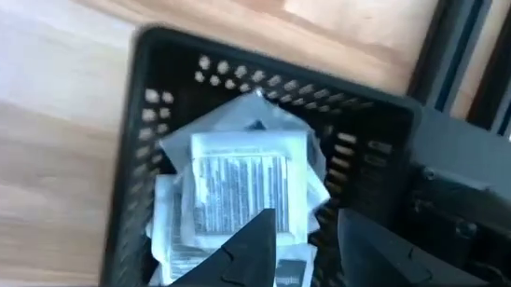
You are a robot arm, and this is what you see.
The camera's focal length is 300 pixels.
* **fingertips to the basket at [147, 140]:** 67 mm
